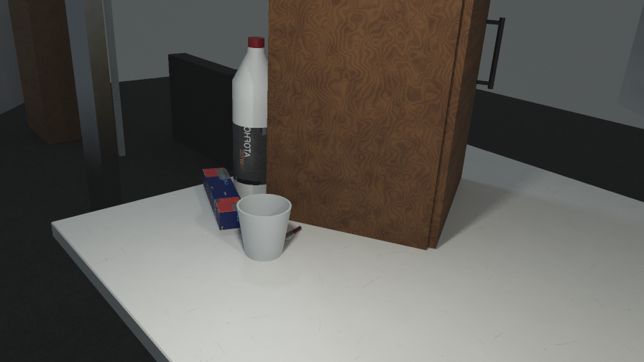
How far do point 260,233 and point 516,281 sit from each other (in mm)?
406

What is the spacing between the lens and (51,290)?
6.870 feet

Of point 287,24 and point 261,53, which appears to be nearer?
point 287,24

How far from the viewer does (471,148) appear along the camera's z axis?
4.732 ft

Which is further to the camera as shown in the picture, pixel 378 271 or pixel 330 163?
pixel 330 163

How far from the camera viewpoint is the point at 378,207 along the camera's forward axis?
925 millimetres

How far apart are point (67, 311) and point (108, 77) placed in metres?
0.881

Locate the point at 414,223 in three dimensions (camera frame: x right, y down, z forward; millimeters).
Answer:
(156, 72, 912)

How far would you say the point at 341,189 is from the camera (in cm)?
93.9

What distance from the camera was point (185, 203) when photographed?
1041mm

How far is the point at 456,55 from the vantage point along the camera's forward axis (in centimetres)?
80.2

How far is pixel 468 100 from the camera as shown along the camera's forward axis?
101.1 cm

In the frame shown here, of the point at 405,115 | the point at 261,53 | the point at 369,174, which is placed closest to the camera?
the point at 405,115

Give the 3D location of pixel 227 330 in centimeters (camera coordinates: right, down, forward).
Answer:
(-12.3, 19.4, 70.2)

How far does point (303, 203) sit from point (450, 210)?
30.6 centimetres

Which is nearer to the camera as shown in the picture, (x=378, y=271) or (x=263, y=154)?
(x=378, y=271)

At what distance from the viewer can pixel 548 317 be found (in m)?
0.762

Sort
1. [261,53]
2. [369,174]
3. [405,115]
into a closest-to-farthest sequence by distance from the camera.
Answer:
[405,115]
[369,174]
[261,53]

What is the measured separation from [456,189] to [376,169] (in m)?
0.324

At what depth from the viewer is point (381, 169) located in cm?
89.9

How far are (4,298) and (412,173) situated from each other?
1825 millimetres

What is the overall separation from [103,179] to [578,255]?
181.4cm

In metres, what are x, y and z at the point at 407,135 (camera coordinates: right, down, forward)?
(0.137, -0.073, 0.862)
